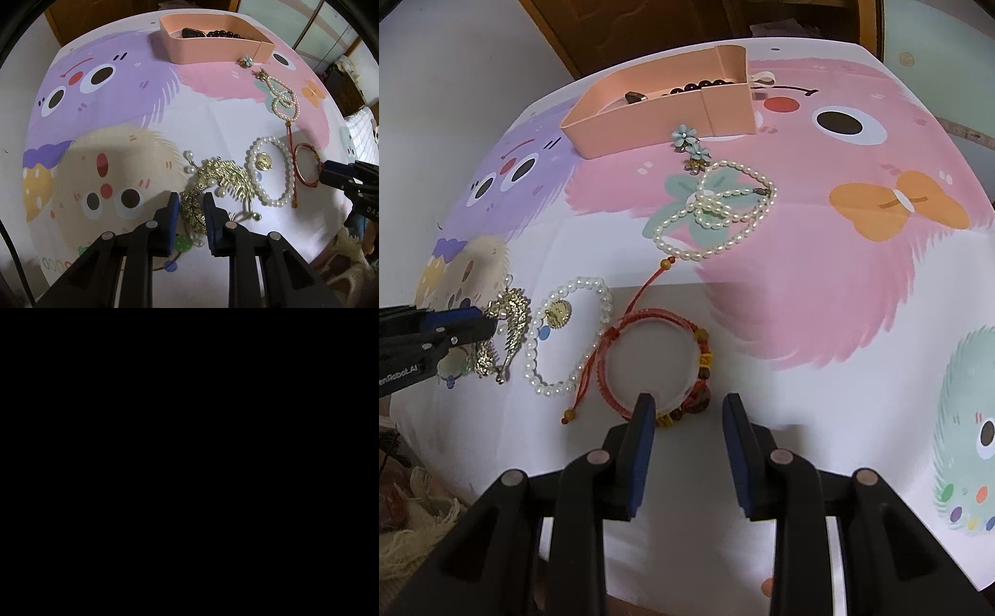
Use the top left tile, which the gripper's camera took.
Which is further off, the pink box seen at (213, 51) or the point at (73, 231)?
The more distant is the pink box seen at (213, 51).
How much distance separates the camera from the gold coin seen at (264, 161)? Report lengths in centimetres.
14.4 centimetres.
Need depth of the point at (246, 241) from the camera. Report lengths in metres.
Estimated at 0.061 metres.
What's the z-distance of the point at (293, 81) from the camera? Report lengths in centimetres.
It's about 19.8 centimetres away.
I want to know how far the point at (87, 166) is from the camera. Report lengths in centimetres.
Depth: 13.3 centimetres.
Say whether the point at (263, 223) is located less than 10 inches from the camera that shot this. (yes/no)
yes
